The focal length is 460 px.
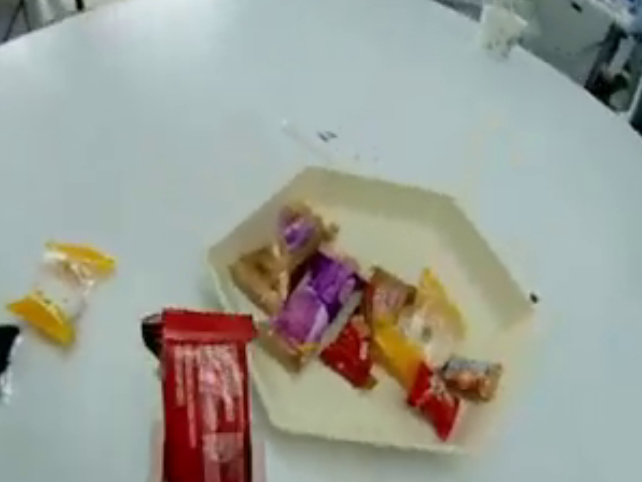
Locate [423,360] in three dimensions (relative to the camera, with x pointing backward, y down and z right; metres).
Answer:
(-0.259, 0.067, 0.062)

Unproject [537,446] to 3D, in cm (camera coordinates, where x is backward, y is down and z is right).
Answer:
(-25.8, 12.5, 15.2)

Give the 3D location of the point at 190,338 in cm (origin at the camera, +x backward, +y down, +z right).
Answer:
(-13.3, 3.0, -4.0)

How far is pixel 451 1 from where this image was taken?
5.283 ft

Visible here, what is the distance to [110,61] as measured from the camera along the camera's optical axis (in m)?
0.483

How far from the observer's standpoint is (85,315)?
10.16 inches

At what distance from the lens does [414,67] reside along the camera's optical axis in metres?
0.572

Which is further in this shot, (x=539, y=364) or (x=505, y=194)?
(x=505, y=194)

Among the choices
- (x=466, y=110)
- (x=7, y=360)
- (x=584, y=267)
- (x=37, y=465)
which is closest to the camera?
(x=37, y=465)

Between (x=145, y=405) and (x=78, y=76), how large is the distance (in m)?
0.409

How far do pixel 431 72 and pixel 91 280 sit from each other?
1.634 ft

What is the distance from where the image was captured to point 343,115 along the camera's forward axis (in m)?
0.455

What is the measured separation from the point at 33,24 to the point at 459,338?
2490mm

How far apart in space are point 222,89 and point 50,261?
0.267 meters

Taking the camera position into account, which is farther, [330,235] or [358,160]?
[358,160]

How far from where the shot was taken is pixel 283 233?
0.296 metres

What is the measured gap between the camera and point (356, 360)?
25.6 centimetres

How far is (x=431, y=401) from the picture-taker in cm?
24.5

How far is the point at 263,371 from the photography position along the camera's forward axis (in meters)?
0.251

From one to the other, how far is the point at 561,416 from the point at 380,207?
8.03 inches

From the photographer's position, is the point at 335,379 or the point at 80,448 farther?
the point at 335,379

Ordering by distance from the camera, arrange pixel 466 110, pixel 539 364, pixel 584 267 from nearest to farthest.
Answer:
pixel 539 364, pixel 584 267, pixel 466 110

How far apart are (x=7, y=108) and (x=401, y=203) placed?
416 mm
